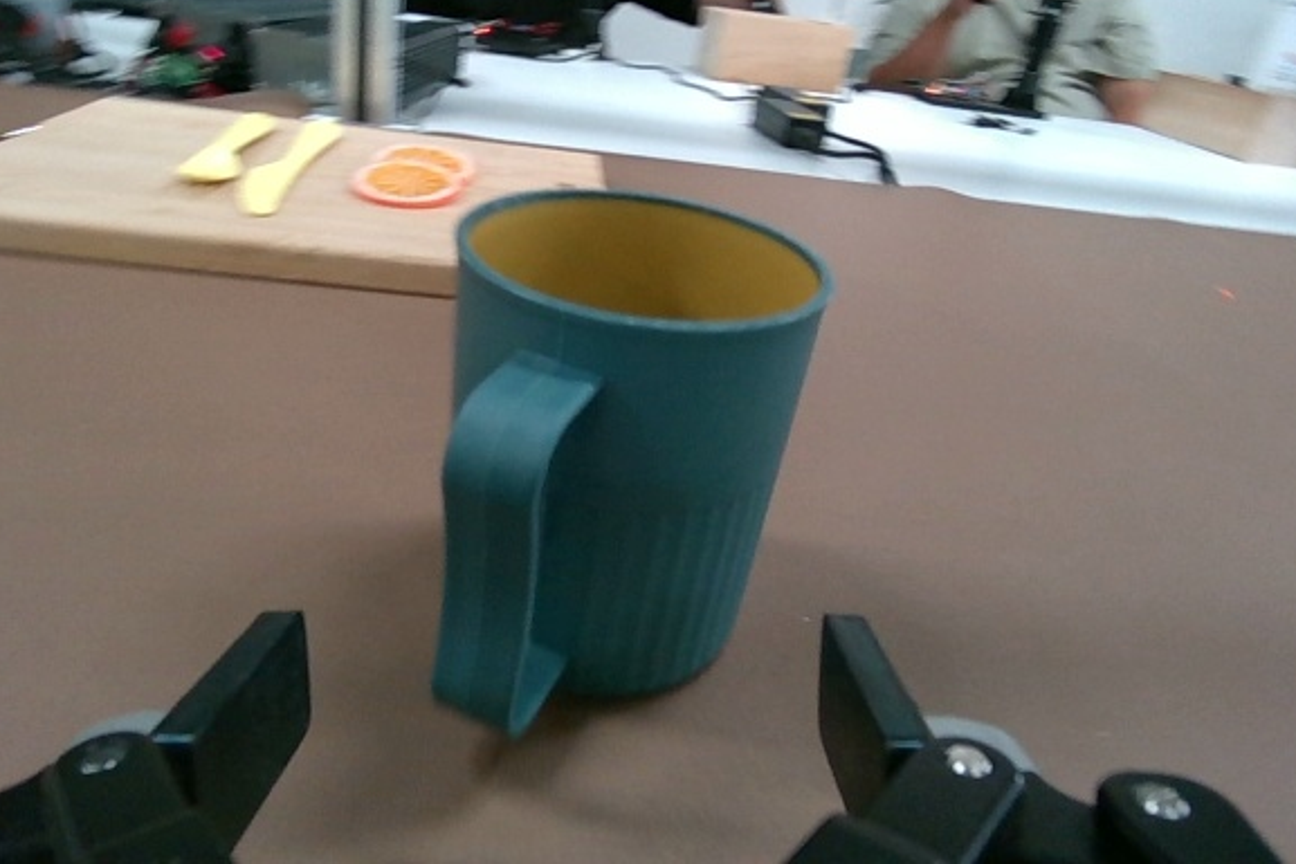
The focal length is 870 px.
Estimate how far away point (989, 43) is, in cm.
180.2
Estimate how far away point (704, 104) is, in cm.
107.8
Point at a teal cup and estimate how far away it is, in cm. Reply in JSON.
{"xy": [639, 326], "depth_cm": 15.4}
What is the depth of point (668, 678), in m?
0.196
